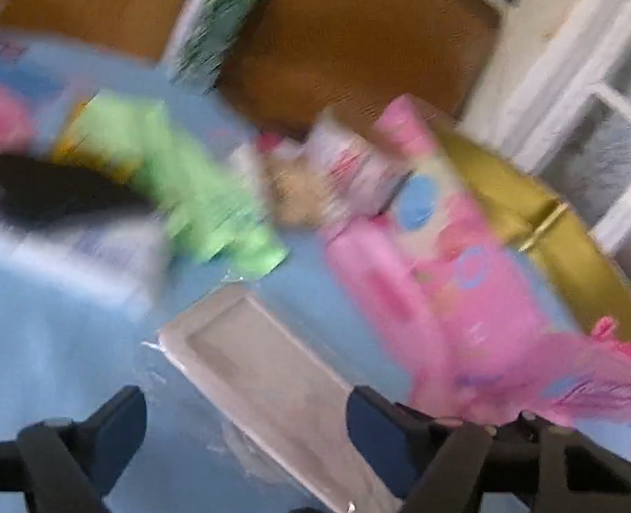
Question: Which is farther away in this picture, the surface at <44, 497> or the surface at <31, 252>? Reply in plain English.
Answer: As for the surface at <44, 497> and the surface at <31, 252>, the farther away is the surface at <31, 252>.

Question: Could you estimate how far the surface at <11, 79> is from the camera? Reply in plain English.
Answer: In this image, the depth of the surface at <11, 79> is roughly 298 mm.

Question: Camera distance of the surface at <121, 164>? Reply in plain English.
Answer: The camera sees the surface at <121, 164> at a depth of 265 mm.

